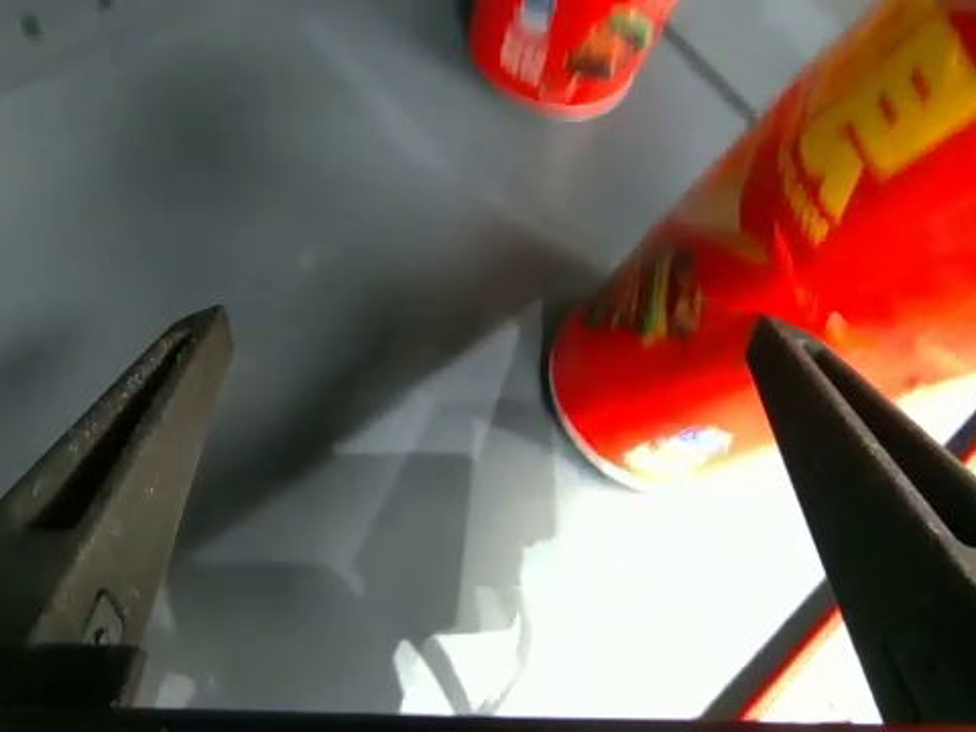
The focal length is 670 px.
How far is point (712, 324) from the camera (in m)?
0.148
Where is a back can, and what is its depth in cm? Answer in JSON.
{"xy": [568, 41], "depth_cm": 22.2}
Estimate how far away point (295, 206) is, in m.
0.221
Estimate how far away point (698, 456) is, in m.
0.181
